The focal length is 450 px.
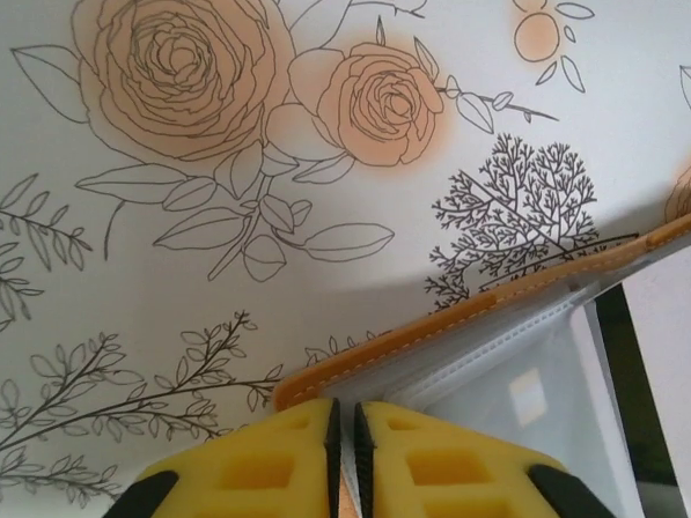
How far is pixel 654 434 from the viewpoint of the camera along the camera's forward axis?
11.3 cm

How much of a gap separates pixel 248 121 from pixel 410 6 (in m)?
0.044

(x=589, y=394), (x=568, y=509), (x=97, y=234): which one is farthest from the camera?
(x=589, y=394)

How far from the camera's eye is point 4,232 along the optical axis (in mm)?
82

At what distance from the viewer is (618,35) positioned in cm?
11.3

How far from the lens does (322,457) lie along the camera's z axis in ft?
0.230

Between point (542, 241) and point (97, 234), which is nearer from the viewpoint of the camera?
point (97, 234)

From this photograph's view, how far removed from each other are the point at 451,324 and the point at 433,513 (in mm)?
58

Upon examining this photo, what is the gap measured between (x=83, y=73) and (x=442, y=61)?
7.3 centimetres

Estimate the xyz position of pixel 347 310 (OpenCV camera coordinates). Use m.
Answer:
(0.001, 0.012, 0.102)

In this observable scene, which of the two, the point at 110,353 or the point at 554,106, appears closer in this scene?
the point at 110,353

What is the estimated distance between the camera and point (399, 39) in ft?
0.319

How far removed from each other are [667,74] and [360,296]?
0.332 feet

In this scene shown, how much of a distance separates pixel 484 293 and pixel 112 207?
0.279 ft

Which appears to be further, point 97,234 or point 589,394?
point 589,394

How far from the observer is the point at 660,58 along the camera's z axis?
4.60 inches

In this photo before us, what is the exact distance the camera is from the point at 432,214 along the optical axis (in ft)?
0.344

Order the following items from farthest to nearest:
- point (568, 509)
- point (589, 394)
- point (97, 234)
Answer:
point (589, 394) → point (97, 234) → point (568, 509)

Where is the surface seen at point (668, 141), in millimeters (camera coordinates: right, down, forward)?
(88, -32, 121)

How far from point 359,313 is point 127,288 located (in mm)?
49

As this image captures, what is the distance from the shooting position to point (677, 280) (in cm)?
10.9

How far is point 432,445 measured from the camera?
69 mm

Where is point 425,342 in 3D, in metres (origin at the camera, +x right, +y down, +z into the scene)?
(0.019, 0.020, 0.107)
